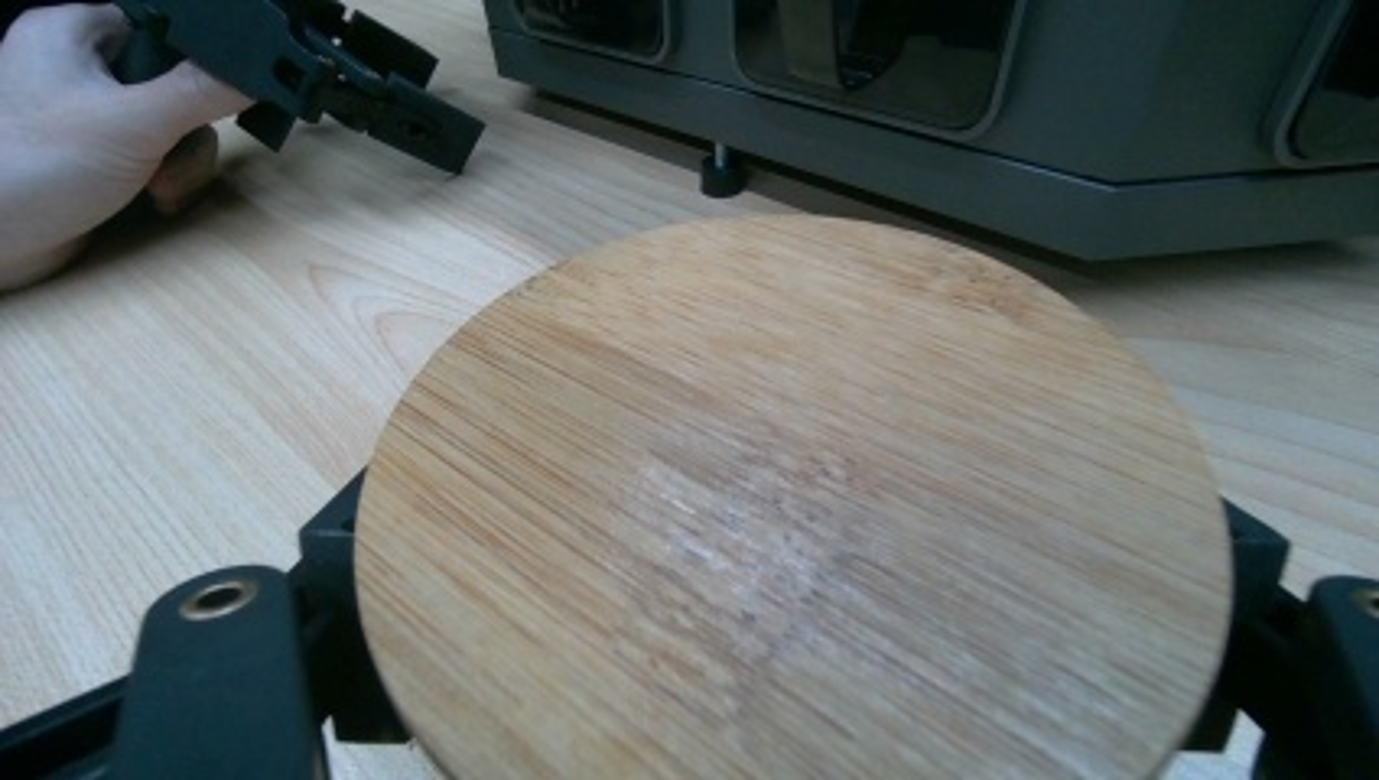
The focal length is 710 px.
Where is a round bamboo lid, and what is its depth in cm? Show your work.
Pixel: (798, 489)
Endpoints: (365, 497), (1218, 497)
Span in the image = 1218 − 365 = 853 px
Real span ≈ 8.2 cm
Depth = focal length × real span / span in the image = 710 × 8.2 / 853 = 6.8 cm
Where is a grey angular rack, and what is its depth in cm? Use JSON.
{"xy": [1055, 147], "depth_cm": 16.9}
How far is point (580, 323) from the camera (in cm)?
8.8
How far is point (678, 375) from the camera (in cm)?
8.0
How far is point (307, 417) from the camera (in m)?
0.191
